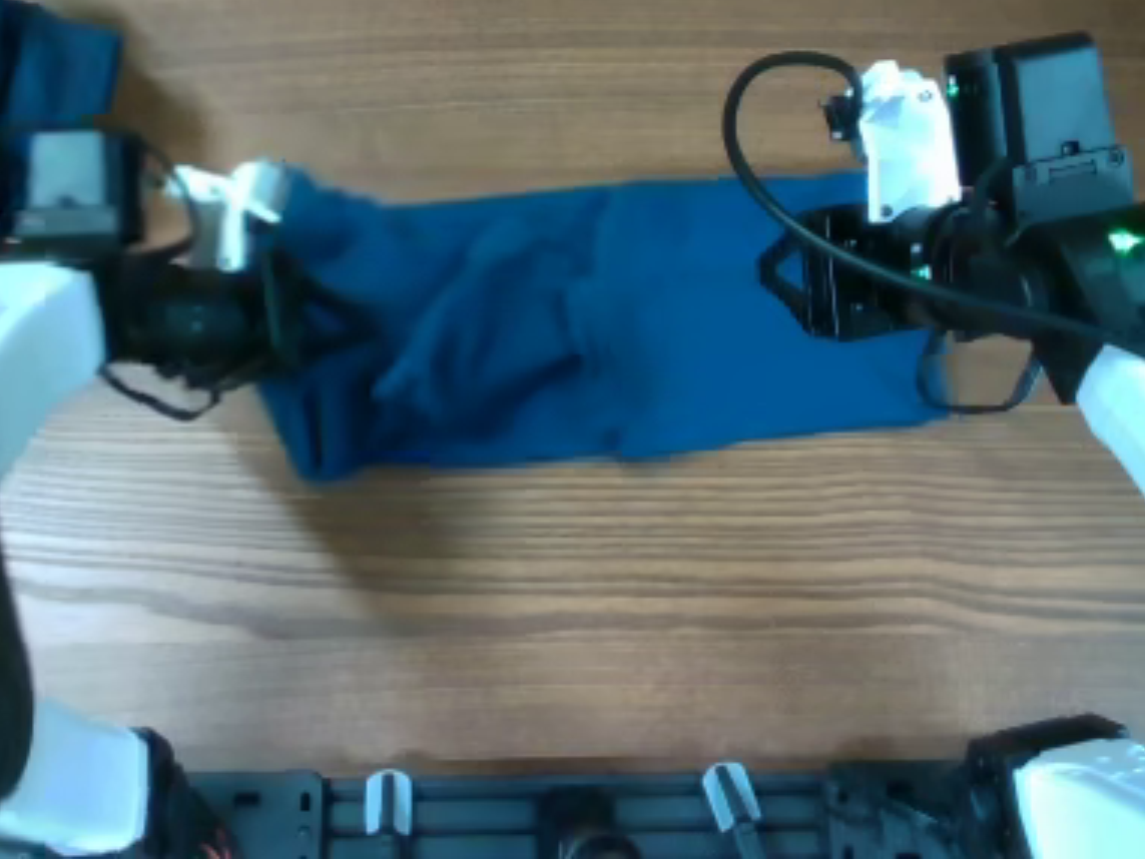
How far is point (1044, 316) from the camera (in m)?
0.53
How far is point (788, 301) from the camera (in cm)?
74.2
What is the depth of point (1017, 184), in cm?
56.7
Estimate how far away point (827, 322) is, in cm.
67.9
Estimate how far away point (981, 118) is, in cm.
59.1
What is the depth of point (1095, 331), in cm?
50.4
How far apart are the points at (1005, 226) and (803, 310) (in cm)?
13.5
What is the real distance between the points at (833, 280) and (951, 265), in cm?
6.0
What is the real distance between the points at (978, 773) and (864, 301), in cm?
25.7
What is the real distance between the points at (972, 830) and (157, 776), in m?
0.42
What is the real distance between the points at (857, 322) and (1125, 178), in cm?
14.8
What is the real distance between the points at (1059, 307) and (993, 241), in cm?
8.8
